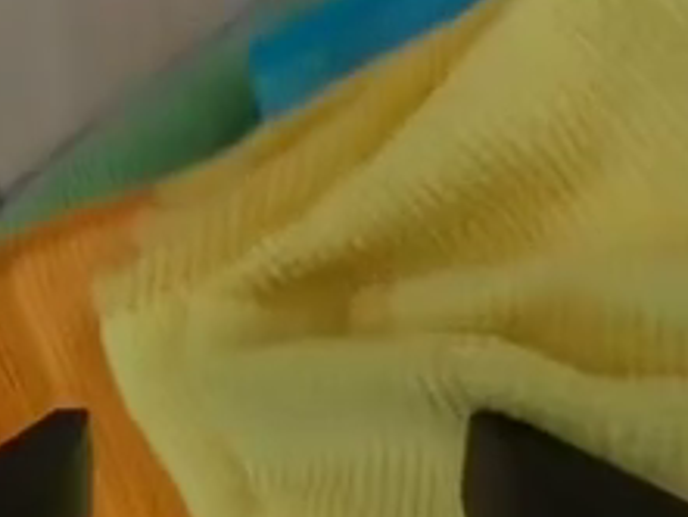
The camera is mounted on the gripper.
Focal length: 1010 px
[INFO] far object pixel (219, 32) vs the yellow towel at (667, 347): pixel (219, 32)
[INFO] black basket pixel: Not visible
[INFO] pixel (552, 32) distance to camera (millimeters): 119
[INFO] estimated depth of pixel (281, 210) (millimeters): 124
